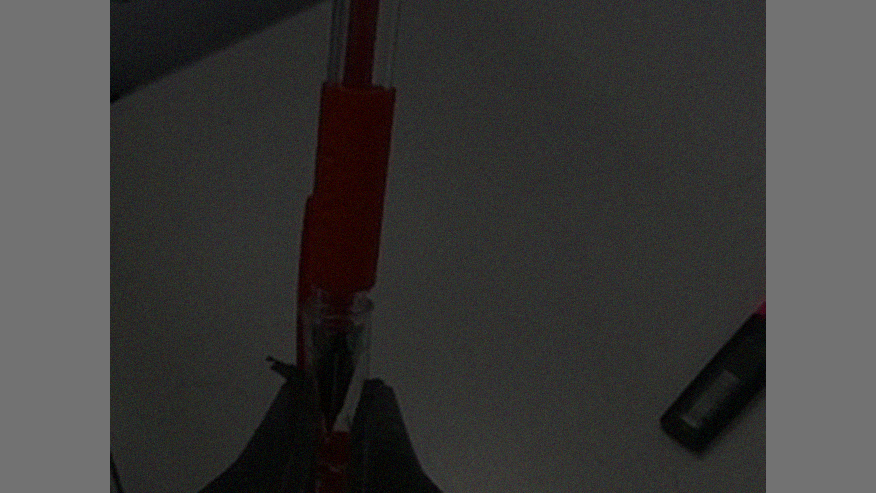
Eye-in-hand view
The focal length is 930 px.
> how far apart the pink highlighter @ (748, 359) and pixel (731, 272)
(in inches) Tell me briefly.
Just about 2.5 inches.
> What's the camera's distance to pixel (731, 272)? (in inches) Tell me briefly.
19.2 inches from the camera.
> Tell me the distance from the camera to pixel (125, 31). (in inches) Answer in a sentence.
The camera is 26.7 inches from pixel (125, 31).
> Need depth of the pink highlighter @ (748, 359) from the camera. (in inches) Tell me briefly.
17.3 inches.
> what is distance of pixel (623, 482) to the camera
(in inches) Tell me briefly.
16.8 inches, roughly.
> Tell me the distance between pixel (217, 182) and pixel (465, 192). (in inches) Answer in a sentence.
It comes to 6.3 inches.
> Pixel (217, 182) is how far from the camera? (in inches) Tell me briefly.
23.1 inches.
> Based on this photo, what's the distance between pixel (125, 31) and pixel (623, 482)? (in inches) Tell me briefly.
Around 19.1 inches, point to point.
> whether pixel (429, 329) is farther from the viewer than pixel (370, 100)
yep
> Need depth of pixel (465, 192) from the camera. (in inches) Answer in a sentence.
It's 21.6 inches away.
